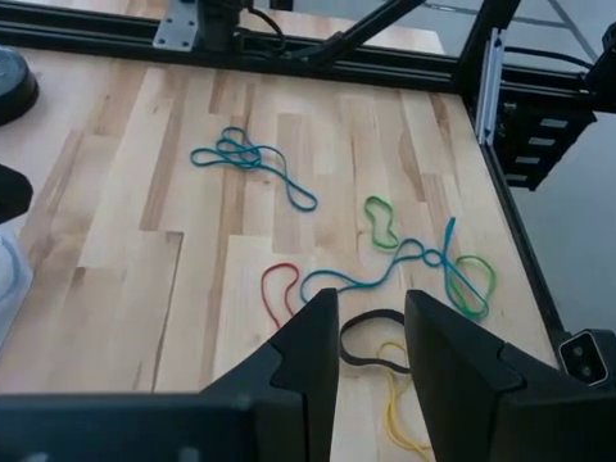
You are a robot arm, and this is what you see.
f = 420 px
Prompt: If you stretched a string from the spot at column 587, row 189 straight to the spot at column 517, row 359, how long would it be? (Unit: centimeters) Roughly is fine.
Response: roughly 206 cm

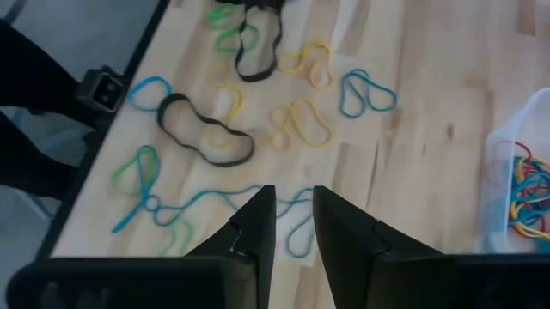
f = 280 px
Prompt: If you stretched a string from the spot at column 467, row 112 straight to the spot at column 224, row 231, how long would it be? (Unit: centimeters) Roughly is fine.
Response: roughly 39 cm

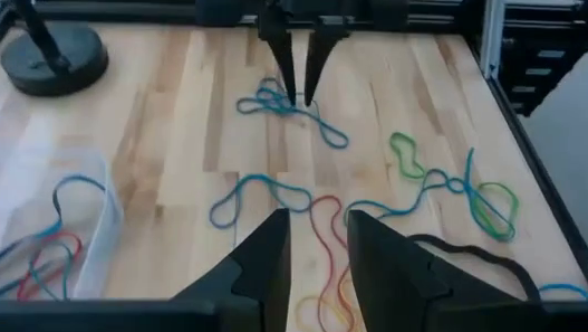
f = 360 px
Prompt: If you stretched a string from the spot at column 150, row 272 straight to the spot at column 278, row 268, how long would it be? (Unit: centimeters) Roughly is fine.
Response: roughly 32 cm

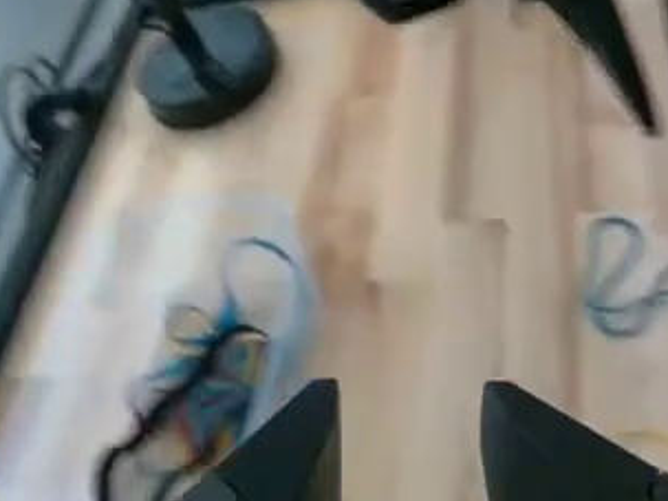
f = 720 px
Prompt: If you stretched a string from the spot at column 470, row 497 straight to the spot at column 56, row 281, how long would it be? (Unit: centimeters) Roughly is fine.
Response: roughly 36 cm

